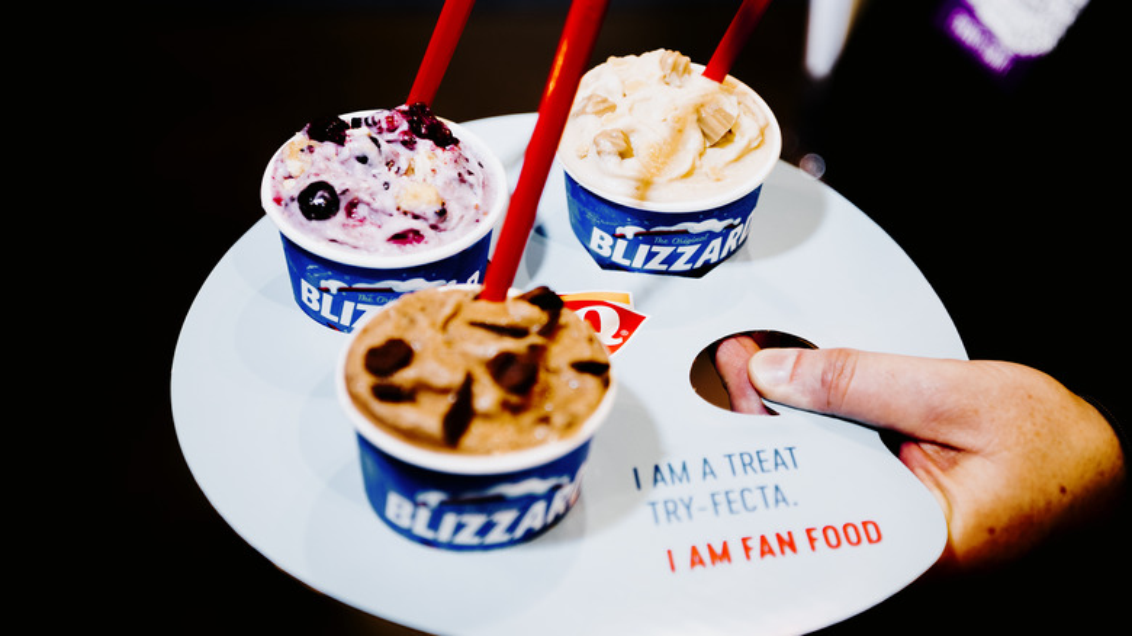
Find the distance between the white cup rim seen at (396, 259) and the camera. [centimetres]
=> 39.7 centimetres
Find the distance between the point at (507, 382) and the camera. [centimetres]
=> 34.3 centimetres
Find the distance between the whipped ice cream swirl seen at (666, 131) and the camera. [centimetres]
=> 44.2 centimetres
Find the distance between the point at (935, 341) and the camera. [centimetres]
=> 44.8 centimetres
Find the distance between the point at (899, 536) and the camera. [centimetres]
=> 38.3 centimetres
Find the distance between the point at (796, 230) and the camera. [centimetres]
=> 49.7 centimetres
